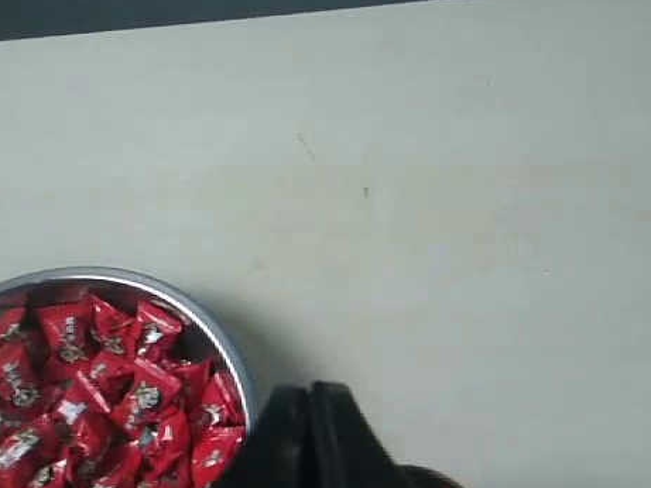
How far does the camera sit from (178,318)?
375 millimetres

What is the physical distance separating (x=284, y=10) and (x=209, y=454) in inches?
26.02

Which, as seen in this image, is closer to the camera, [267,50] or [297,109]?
[297,109]

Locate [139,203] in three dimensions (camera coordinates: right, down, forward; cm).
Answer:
(-12.3, -2.7, 45.8)

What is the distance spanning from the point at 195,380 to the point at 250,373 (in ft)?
0.100

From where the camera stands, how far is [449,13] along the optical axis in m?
0.521

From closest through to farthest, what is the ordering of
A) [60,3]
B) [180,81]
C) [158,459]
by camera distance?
[158,459] < [180,81] < [60,3]

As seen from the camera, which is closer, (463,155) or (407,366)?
(407,366)

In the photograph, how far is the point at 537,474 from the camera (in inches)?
13.00

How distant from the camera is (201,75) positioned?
0.521m

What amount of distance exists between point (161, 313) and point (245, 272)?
60 mm

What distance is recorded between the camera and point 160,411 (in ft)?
1.171

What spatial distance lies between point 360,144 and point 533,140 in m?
0.109

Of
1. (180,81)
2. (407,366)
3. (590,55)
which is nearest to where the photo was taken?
(407,366)

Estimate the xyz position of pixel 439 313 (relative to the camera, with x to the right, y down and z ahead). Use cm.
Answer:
(6.3, 3.8, 38.4)

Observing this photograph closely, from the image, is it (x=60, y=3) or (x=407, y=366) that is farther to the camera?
(x=60, y=3)

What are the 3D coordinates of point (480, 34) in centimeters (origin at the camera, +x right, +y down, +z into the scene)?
(11.1, -15.0, 50.4)

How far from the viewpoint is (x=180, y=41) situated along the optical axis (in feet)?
1.789

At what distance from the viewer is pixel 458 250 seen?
405mm

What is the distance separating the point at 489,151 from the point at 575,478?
204 millimetres

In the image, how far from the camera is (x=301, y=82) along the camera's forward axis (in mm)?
501

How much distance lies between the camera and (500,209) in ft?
1.368

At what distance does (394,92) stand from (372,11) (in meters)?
0.089
